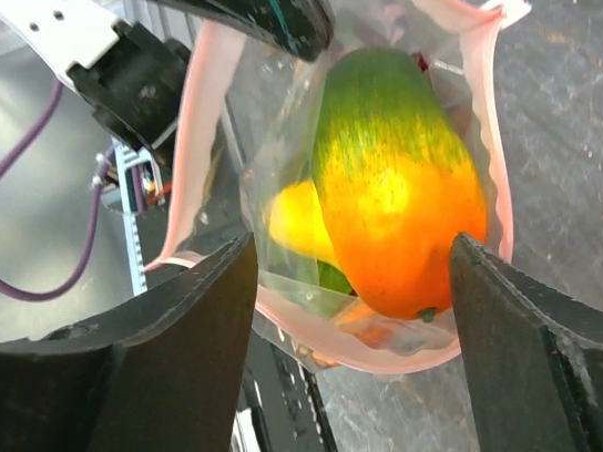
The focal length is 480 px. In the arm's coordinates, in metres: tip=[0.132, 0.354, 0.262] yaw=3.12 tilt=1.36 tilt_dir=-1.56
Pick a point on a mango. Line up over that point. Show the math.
Mango: pixel (395, 186)
Spot straight below the gripper: (356, 249)
Gap right in the image: about 0.014 m
Gap up in the image: about 0.017 m
Image right, in the arm's axes = (cos(yaw), sin(yaw)) = (cos(3.12), sin(3.12)) = (-1.000, 0.022)
Image up, in the arm's axes = (-sin(yaw), cos(yaw)) = (-0.022, -1.000)
Move = gap right * image right + gap up * image up = 0.014 * (-1.000, 0.022) + 0.017 * (-0.022, -1.000) = (-0.014, -0.017) m
Goal = tip + move = (0.132, 0.354) + (-0.014, -0.017) = (0.118, 0.337) m
Length of the move = sqrt((-0.014)^2 + (-0.017)^2) = 0.022 m
Lined up before moving (within 0.02 m)? 0.022 >= 0.02, so no
